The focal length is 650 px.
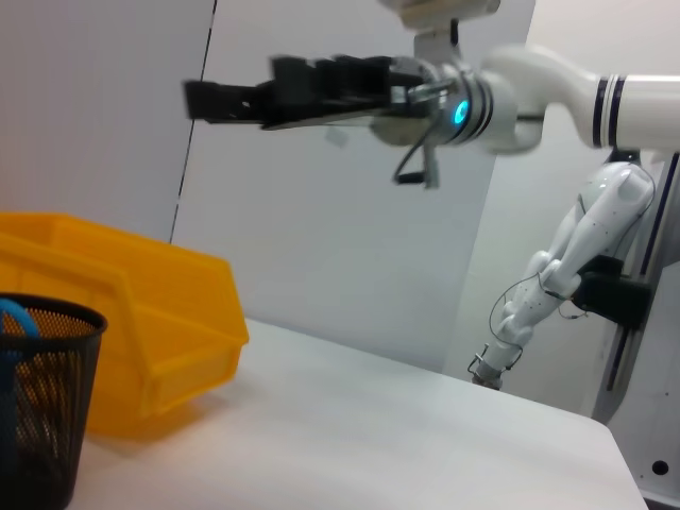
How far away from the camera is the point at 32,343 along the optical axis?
12.36 inches

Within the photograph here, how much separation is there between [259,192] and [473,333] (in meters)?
1.88

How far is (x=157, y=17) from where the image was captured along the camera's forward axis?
74.1cm

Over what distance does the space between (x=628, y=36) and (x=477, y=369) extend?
4.413ft

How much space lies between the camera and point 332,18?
828mm

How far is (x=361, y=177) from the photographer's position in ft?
2.77

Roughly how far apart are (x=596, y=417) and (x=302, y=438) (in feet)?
5.83

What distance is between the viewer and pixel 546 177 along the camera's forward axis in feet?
8.12

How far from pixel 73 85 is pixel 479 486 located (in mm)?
523

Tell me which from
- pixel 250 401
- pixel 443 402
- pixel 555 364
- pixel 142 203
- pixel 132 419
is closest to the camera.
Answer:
pixel 132 419

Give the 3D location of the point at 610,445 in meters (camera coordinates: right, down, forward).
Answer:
(0.292, 0.198, 0.687)

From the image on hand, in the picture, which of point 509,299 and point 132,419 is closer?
point 132,419

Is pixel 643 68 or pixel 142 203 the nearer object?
pixel 142 203

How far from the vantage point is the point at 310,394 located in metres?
0.63

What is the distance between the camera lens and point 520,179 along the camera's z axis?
2.50m

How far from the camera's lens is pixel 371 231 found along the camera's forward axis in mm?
848

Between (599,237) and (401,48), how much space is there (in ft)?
4.17

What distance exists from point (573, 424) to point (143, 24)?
651 mm

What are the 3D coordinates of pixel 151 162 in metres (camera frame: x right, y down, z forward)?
(-0.225, -0.119, 0.808)

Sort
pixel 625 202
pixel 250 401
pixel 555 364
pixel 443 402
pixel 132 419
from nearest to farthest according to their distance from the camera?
pixel 132 419 < pixel 250 401 < pixel 443 402 < pixel 625 202 < pixel 555 364

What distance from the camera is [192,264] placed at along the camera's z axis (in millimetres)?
558

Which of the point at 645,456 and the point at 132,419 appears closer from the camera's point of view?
the point at 132,419

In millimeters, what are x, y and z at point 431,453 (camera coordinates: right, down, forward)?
(85, 167, 556)
